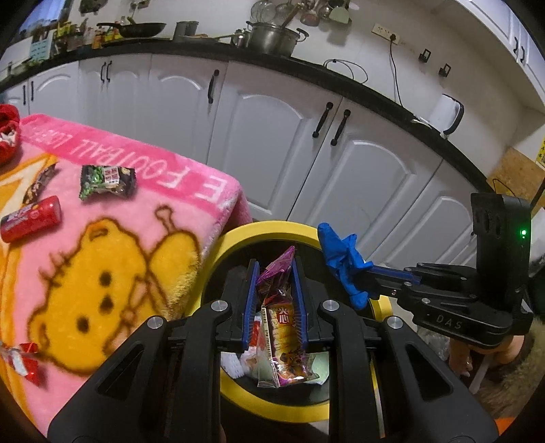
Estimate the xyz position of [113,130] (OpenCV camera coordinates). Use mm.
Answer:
(-901, -492, 863)

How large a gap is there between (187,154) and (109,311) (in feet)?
2.68

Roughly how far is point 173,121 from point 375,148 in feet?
2.54

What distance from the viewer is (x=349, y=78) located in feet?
2.59

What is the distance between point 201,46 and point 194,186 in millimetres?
629

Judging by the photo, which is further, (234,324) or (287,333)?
(287,333)

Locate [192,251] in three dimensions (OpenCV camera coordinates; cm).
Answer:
(-7.4, 3.2, 18.1)

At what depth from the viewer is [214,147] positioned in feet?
2.48

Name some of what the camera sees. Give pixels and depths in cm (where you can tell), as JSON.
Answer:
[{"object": "red candy wrapper", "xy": [24, 358]}, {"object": "red tube", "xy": [31, 218]}, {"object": "yellow-rimmed trash bin", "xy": [273, 227], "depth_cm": 30.2}, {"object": "blue glove", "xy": [341, 252], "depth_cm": 17.3}, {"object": "dark wrapper", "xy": [39, 182]}, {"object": "green snack packet", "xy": [107, 181], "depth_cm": 18.6}]

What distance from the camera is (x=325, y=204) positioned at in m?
0.76

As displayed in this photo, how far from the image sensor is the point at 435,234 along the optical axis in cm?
65.8

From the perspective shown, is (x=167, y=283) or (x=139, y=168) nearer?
(x=167, y=283)

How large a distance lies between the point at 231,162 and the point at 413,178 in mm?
663

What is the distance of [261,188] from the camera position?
804mm

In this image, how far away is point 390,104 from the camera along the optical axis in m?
0.47

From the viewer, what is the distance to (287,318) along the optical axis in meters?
0.11

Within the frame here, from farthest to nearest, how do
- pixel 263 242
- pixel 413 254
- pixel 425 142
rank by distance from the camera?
pixel 413 254, pixel 425 142, pixel 263 242

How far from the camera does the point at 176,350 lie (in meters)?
0.06
